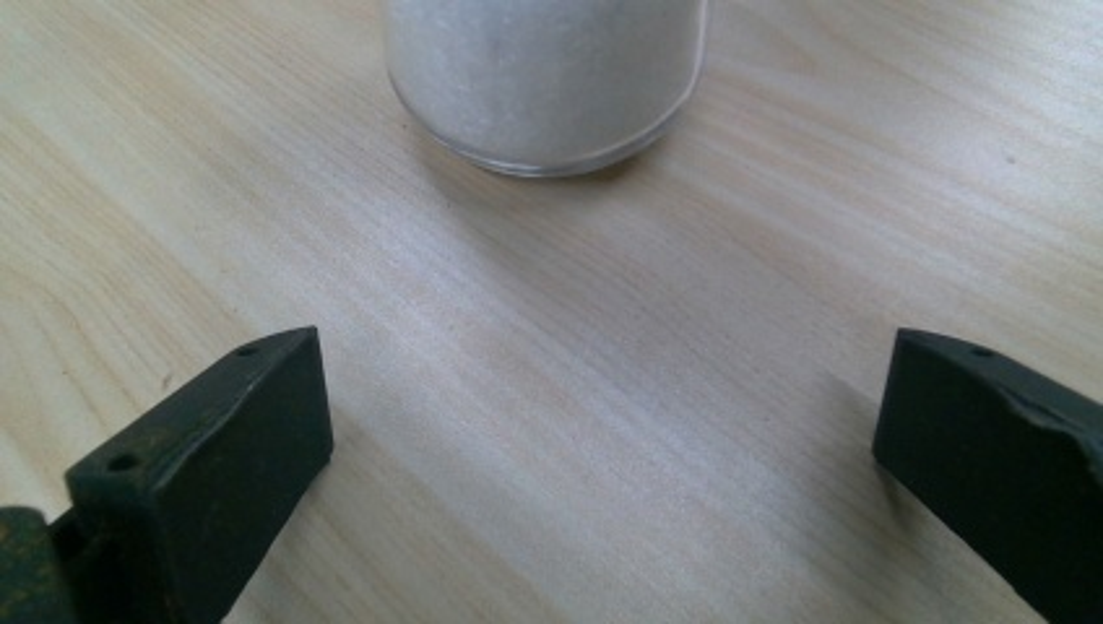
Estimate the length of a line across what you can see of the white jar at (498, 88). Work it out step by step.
Actual size ≈ 7.9 cm
Endpoints: (394, 88), (693, 88)
Size in the image = 693 - 394 = 299 px
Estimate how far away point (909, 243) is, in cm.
15.1
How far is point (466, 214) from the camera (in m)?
0.15
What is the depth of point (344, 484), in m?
0.12
